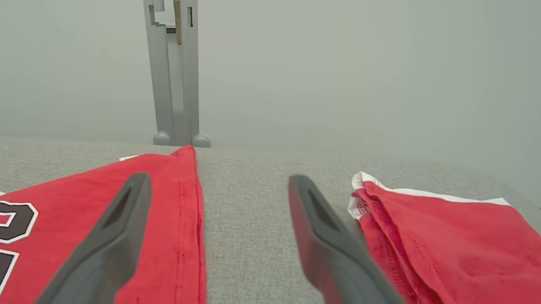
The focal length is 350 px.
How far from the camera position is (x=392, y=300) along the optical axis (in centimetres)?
7.1

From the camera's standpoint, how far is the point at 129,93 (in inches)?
27.28

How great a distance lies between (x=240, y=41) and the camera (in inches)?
25.69

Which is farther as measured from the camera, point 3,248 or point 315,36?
point 315,36

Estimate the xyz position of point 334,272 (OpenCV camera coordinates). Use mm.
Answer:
(13, 26, 78)

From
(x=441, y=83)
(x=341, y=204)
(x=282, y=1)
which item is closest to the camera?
(x=341, y=204)

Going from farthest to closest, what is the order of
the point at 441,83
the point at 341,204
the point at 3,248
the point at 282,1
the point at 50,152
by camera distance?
the point at 441,83 → the point at 282,1 → the point at 50,152 → the point at 341,204 → the point at 3,248

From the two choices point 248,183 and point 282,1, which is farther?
point 282,1

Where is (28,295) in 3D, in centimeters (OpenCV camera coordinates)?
(-17.0, 10.3, 21.5)

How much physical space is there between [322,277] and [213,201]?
265mm

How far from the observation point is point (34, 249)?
0.793 feet

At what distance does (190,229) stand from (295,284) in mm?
96

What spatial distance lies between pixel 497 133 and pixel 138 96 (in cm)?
75.2

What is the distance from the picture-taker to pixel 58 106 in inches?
27.24

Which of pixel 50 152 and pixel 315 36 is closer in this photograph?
pixel 50 152

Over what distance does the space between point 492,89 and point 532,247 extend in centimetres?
52.4

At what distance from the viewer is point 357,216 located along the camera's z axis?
0.32 metres

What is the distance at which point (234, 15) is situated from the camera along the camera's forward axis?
628mm

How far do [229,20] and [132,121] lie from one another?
30.0 cm

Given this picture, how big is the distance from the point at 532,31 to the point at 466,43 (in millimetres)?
117

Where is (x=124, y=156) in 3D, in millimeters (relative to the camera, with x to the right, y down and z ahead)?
(-180, 5, 403)

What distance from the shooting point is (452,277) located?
0.766 ft

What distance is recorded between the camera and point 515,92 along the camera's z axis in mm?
753
